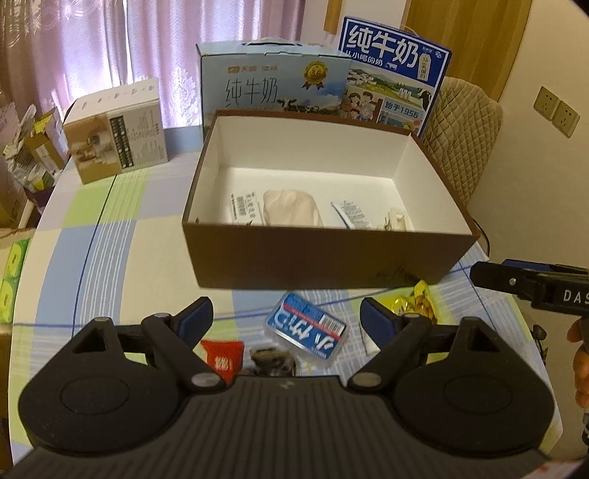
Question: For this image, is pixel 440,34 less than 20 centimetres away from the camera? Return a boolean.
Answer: false

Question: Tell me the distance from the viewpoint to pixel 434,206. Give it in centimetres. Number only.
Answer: 37.9

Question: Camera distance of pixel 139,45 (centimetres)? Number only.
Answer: 93.1

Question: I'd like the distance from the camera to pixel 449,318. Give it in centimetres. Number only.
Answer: 33.0

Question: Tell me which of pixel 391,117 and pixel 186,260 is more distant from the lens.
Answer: pixel 391,117

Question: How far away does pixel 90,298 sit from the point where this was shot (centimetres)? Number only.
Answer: 28.6

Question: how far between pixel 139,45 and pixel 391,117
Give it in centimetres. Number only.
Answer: 119.7

